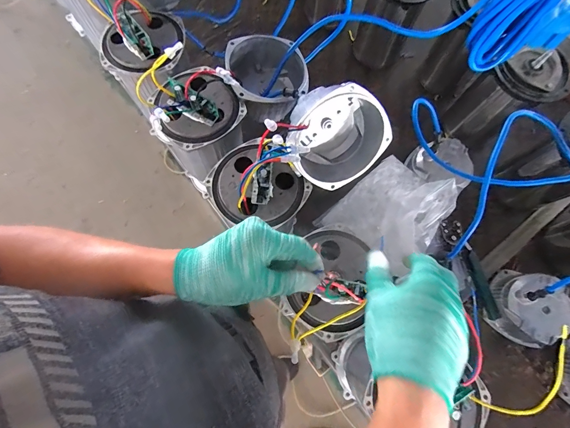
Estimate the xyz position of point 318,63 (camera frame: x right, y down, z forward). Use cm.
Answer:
(9.2, -41.1, 84.3)

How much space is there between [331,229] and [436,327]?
197 millimetres

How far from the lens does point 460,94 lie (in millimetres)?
712

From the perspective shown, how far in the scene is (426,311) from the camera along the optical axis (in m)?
0.258

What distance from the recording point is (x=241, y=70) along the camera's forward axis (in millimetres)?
561

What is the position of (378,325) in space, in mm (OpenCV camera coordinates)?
(82, 97, 269)

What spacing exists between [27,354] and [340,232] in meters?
0.338

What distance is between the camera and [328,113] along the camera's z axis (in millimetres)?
456

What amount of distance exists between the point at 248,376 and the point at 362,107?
0.394m

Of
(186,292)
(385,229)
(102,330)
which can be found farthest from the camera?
(385,229)

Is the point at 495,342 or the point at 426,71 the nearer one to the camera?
the point at 495,342

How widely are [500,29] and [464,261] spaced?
386mm

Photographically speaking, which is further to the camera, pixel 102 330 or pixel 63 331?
pixel 102 330

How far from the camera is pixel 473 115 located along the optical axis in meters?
0.670

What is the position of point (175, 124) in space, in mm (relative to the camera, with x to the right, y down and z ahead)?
(-163, -133, 459)

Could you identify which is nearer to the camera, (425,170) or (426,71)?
(425,170)

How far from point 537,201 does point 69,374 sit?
832 mm

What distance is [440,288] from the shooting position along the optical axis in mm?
276

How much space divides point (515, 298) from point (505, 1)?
1.577 ft

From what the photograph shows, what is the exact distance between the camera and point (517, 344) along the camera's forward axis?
0.597 meters

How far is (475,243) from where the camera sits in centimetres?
66.9

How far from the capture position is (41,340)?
189 millimetres

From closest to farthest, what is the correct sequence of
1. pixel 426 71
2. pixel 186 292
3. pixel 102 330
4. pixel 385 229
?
pixel 102 330 < pixel 186 292 < pixel 385 229 < pixel 426 71
